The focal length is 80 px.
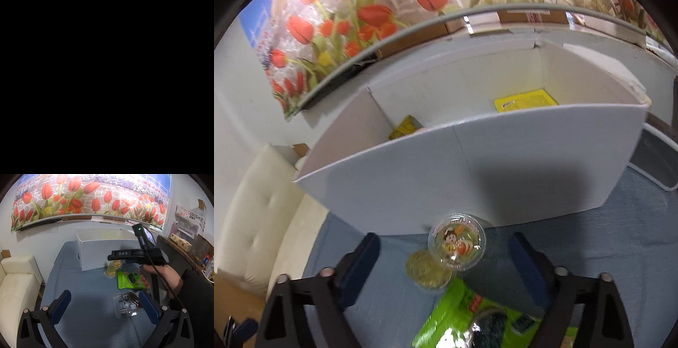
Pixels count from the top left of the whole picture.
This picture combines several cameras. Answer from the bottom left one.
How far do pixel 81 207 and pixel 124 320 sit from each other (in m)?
0.614

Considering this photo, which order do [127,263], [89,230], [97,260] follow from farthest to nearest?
[89,230], [127,263], [97,260]

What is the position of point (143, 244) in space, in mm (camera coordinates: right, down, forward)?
(86, -50, 169)

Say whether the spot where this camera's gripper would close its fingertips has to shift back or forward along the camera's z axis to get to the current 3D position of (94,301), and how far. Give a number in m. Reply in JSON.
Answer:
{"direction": "forward", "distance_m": 0.084}

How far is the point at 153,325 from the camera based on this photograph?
159mm

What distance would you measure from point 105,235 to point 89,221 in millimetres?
190

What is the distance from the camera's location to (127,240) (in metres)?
0.295

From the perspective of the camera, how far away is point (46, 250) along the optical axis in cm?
55.9

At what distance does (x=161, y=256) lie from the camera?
0.131 m

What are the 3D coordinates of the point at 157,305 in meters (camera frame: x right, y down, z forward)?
(0.056, 0.041, 0.068)

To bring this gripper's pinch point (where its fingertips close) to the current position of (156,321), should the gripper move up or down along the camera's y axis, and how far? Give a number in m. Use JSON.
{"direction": "down", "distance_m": 0.018}

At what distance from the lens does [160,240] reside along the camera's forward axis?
719mm

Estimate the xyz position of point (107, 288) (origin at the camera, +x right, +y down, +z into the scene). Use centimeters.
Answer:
(0.6, 6.9, 25.5)

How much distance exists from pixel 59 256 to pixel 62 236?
27.0 cm

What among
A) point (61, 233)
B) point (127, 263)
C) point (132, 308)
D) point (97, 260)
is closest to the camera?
point (132, 308)

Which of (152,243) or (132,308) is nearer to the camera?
(152,243)

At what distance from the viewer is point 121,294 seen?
235 millimetres

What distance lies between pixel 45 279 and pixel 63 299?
92.7 cm

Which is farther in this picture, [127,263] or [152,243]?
[127,263]

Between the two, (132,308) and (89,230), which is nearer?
(132,308)

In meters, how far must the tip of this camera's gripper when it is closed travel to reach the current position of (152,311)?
0.081

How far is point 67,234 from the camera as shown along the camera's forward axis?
0.533 metres

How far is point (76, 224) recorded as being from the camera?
508 mm

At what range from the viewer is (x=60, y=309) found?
0.072 m

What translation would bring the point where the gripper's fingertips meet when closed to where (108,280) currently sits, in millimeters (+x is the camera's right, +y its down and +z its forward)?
(9, 13, 152)

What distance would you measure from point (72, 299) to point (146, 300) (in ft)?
0.643

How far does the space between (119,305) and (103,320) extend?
0.063 meters
